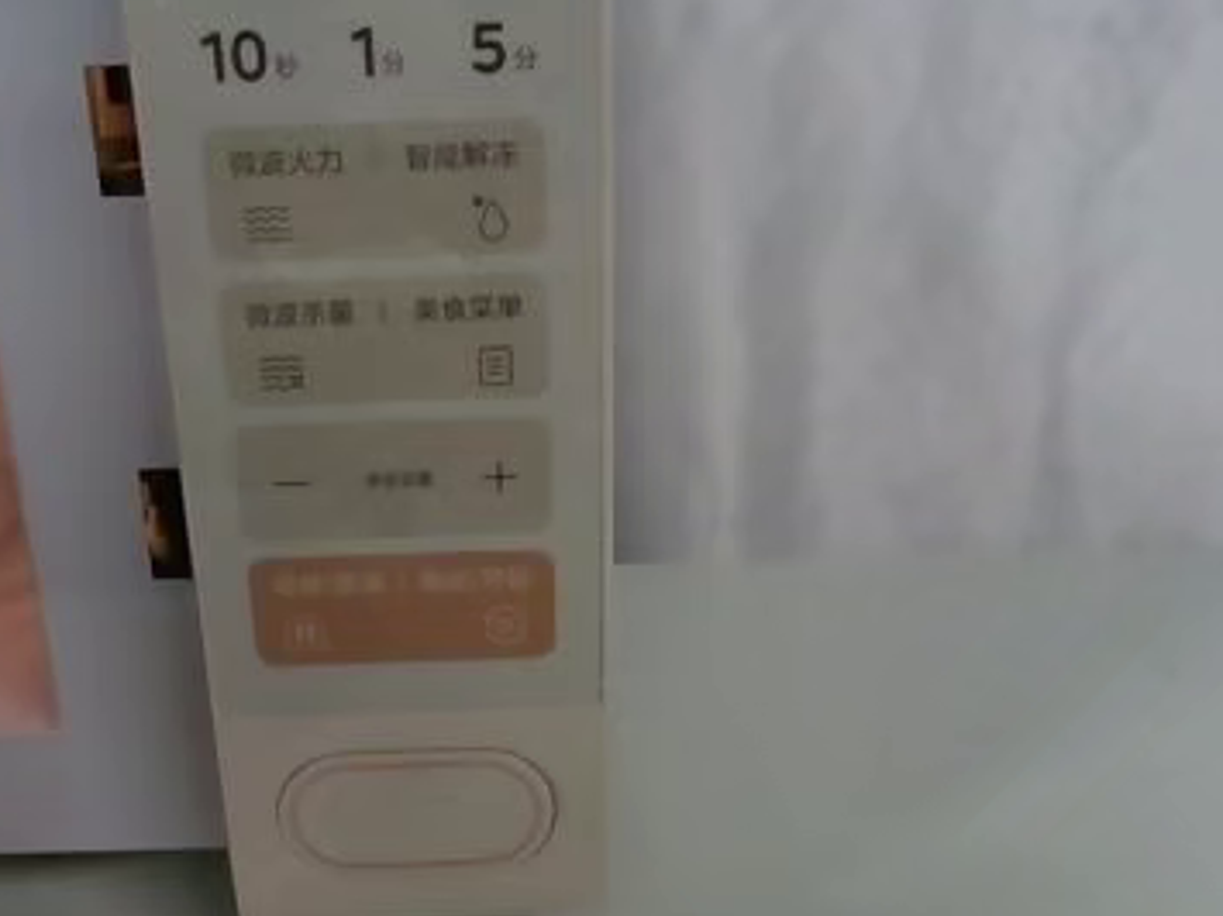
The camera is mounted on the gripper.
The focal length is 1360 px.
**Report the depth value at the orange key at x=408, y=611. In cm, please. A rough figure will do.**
26 centimetres

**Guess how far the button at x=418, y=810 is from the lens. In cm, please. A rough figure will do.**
28 centimetres

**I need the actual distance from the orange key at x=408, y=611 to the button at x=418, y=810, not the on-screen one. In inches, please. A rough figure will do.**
2 inches

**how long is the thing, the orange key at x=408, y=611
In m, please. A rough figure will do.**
0.06 metres

